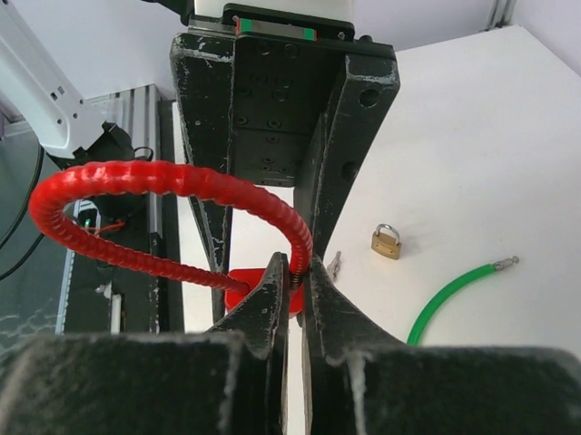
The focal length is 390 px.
Question: How far off is the spot at <4, 340> from whoever took this picture, in inches?
Answer: 19.2 inches

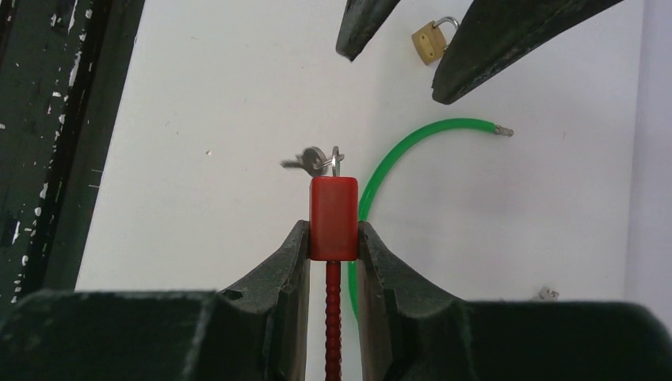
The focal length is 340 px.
Question: How far off is the spot at <575, 109> from whoever took this picture, in inches?
Answer: 19.4 inches

